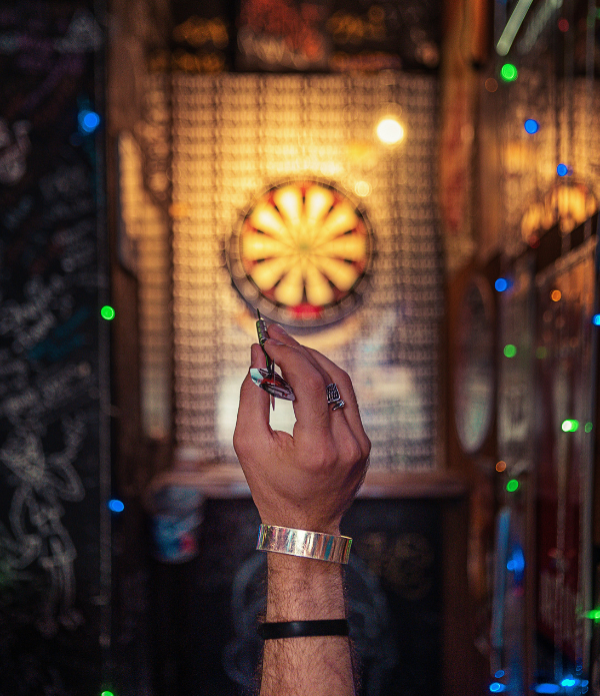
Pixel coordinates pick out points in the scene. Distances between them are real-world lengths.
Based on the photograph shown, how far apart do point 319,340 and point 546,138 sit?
1.81m

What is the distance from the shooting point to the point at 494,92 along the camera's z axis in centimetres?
284

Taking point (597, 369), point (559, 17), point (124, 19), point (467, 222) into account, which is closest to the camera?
point (597, 369)

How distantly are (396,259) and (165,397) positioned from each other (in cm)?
152

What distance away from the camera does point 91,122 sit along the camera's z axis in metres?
2.28

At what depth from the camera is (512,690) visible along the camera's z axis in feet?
7.00

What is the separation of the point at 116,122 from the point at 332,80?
161cm

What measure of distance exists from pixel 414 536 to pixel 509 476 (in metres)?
0.96

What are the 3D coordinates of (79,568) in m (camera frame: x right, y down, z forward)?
(-0.77, 0.77, 2.20)

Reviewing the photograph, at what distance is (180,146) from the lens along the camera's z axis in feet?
11.9

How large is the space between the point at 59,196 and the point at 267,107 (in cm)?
174

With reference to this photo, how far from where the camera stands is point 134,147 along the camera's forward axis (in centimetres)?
292

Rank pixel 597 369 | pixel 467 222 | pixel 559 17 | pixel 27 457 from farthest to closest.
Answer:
pixel 467 222, pixel 27 457, pixel 559 17, pixel 597 369

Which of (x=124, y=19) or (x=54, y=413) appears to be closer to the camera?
(x=54, y=413)

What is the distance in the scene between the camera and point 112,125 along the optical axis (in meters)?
2.41

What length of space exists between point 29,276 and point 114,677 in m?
1.44

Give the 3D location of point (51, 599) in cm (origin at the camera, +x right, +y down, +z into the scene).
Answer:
(-86, 87, 218)

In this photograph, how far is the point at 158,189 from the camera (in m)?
3.48

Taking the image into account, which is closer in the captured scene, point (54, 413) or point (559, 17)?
point (559, 17)

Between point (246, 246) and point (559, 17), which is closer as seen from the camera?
point (559, 17)

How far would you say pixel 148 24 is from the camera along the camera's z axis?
3.28 meters

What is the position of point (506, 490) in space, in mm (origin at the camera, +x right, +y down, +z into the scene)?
(792, 545, 2406)

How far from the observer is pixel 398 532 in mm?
3148
